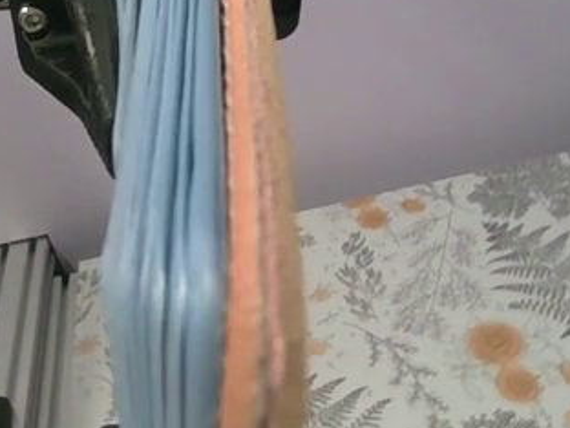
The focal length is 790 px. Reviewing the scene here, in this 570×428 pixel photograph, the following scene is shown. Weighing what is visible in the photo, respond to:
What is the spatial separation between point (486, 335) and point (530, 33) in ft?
0.956

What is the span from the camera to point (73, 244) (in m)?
0.796

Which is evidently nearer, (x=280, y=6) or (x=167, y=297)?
(x=167, y=297)

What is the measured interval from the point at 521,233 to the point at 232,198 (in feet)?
2.162

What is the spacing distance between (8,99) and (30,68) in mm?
554

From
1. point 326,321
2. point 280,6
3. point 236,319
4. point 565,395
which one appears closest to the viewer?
point 236,319

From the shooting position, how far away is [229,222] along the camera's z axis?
6.2 centimetres

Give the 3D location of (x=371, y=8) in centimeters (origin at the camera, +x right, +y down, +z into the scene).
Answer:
(7.3, -17.9, 69.3)

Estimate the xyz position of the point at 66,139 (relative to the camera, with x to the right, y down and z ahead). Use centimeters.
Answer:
(-20.8, -7.0, 72.2)

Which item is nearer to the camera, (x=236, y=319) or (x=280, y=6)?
(x=236, y=319)

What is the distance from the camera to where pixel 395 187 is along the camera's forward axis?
0.809 m

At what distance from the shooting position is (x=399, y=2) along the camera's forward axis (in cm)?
69.4

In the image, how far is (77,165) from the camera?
741mm

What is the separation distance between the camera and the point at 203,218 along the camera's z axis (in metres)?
0.061

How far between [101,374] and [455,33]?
0.429m

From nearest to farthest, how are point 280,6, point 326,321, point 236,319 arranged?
point 236,319
point 280,6
point 326,321

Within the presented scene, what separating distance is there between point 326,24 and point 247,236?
656 mm

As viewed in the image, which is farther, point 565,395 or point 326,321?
point 326,321

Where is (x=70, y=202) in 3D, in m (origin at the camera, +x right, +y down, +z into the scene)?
(-0.216, -0.012, 0.764)

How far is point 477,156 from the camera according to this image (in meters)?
0.802

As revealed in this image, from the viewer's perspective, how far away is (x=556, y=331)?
601 millimetres

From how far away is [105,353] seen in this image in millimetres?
647
